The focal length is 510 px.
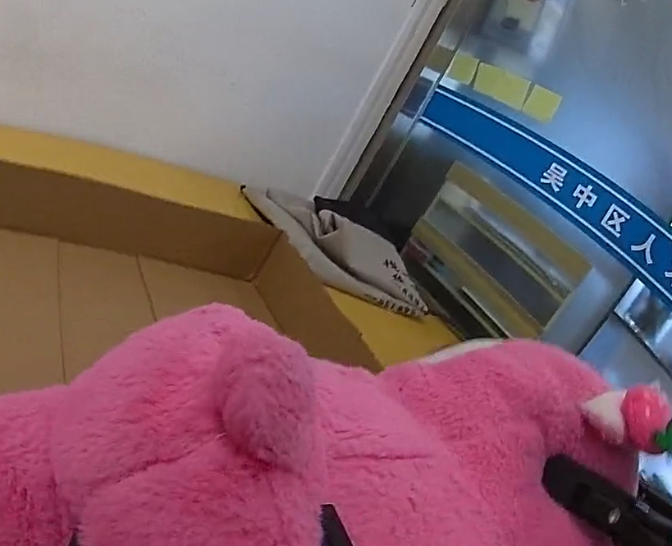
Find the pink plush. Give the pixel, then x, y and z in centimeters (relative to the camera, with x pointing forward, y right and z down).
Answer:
(216,501), at (8.8, -2.2, 4.4)

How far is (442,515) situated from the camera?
0.121 meters

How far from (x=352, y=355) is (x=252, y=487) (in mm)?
404

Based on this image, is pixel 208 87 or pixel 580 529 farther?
pixel 208 87

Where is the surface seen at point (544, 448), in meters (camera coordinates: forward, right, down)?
(0.164, 0.079, 0.057)

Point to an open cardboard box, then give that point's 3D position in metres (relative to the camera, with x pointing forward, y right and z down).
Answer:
(52, 263), at (0.463, -0.289, -0.020)

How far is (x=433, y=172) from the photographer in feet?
3.900

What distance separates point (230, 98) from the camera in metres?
1.022

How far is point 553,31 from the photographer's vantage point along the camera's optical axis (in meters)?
0.986

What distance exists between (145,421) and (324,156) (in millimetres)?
1166

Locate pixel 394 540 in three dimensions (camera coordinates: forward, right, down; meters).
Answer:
(0.110, 0.017, 0.063)

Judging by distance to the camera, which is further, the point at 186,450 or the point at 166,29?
the point at 166,29

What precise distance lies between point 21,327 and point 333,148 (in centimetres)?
96.6

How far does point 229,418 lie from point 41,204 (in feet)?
1.604

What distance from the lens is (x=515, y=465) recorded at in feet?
0.503

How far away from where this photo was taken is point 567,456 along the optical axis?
16.6 cm

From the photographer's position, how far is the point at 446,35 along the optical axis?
1.152m

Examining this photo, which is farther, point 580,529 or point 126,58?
point 126,58

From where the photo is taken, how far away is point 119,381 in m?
0.104
